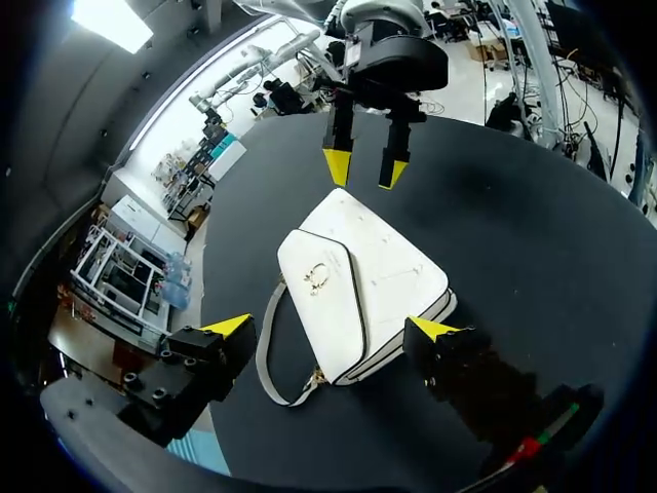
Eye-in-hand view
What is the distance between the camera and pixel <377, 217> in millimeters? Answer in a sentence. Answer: The range from the camera to pixel <377, 217> is 228 mm.
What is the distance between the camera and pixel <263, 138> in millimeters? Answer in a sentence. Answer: The range from the camera to pixel <263, 138> is 1258 mm.
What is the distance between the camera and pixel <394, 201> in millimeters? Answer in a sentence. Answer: The range from the camera to pixel <394, 201> is 301 mm.
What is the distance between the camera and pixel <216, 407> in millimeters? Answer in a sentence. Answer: The range from the camera to pixel <216, 407> is 268 mm.
